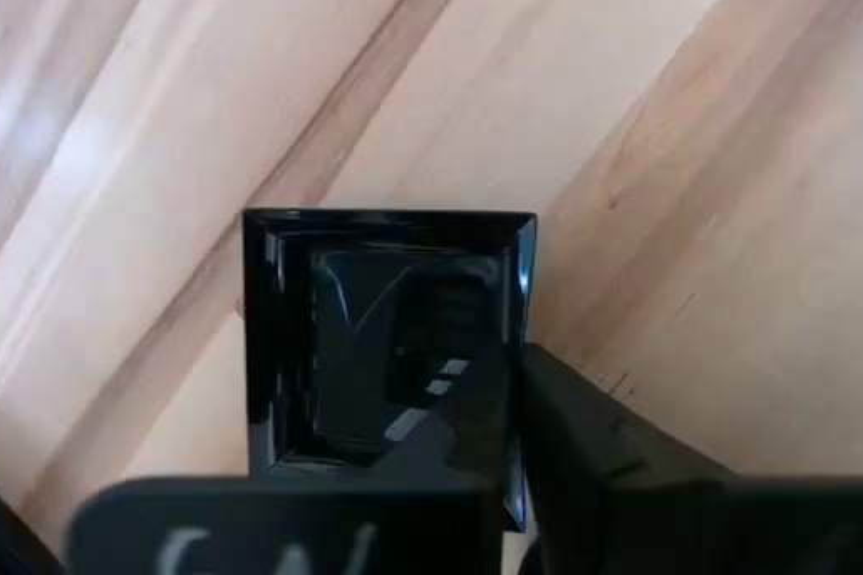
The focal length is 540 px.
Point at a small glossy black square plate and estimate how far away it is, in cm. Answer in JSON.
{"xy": [384, 289], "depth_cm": 11.2}
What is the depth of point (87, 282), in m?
0.14
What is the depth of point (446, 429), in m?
0.07
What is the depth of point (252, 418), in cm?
11.3
